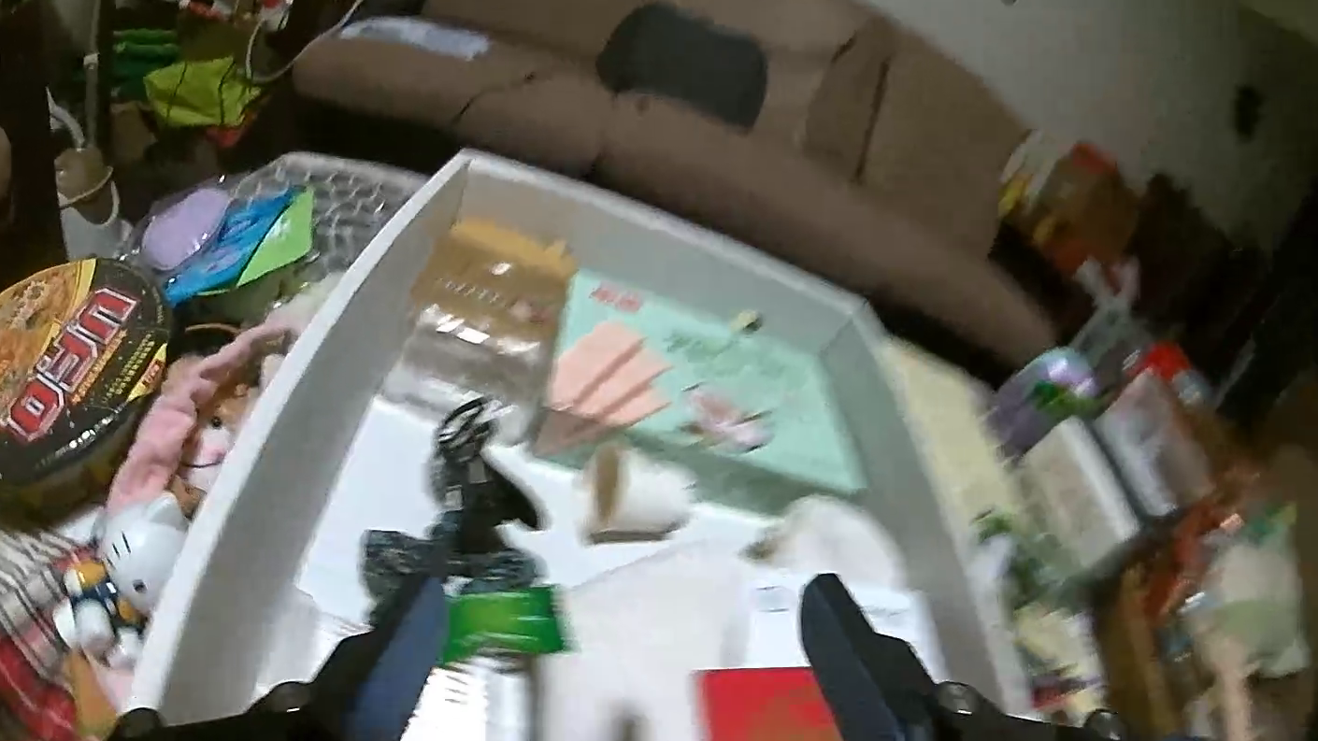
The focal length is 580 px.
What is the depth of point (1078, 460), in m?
0.477
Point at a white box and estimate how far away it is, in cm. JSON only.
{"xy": [295, 410], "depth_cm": 16.8}
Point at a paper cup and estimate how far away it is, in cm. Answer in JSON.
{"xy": [634, 493], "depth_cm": 27.9}
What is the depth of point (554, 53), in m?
1.181
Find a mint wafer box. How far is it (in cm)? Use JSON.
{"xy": [697, 391], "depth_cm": 34.2}
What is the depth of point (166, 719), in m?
0.090
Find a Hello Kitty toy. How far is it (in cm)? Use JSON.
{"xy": [138, 548], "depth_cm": 13.7}
